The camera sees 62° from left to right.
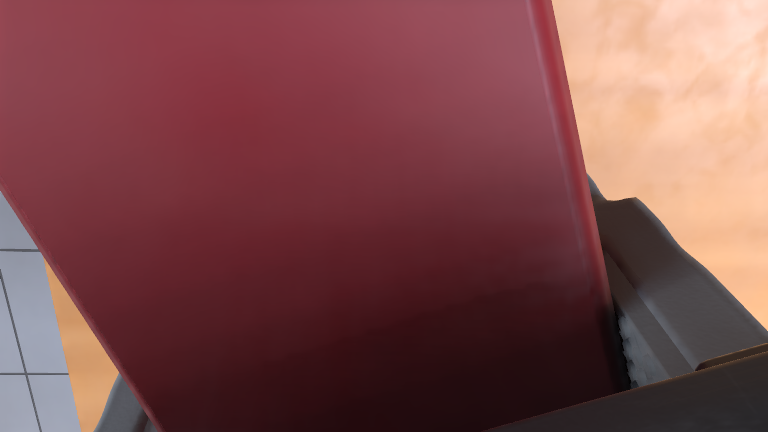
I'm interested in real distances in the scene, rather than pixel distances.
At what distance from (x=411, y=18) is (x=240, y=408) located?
0.060m

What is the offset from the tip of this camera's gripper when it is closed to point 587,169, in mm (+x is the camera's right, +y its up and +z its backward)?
(139, 39, -285)

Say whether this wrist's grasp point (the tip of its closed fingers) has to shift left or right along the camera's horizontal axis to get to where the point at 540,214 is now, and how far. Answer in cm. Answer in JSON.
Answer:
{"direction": "right", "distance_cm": 2.1}

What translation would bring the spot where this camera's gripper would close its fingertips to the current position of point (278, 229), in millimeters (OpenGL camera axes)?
(-13, 5, 71)

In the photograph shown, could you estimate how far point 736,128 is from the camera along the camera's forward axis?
43.0 centimetres

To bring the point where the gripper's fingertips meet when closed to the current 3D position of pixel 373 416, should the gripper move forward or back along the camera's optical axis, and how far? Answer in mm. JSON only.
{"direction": "back", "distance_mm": 57}

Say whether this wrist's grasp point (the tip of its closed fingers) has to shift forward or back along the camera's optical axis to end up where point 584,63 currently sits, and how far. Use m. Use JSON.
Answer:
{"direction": "forward", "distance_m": 0.252}

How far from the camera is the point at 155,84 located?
0.073 metres

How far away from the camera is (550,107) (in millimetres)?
77

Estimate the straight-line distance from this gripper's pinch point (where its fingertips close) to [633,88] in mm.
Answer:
320

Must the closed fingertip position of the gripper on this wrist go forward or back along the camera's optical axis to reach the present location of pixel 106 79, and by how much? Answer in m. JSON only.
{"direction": "back", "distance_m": 0.080}

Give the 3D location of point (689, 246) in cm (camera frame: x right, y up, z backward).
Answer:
(22.4, -2.2, -46.9)

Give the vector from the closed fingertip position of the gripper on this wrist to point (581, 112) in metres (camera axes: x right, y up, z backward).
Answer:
(0.130, 0.075, -0.267)

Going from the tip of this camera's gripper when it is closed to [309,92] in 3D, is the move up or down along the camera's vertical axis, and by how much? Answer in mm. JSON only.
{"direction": "up", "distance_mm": 21}

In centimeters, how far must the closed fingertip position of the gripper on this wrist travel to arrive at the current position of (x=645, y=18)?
31.8

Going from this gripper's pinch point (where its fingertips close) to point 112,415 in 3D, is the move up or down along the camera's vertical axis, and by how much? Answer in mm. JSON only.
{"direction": "down", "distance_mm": 27}

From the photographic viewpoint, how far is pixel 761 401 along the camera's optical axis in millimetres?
57

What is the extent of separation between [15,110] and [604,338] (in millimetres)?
82

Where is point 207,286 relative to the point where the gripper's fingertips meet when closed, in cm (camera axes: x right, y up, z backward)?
(-2.3, -0.2, 6.8)

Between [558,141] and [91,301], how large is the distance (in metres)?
0.064
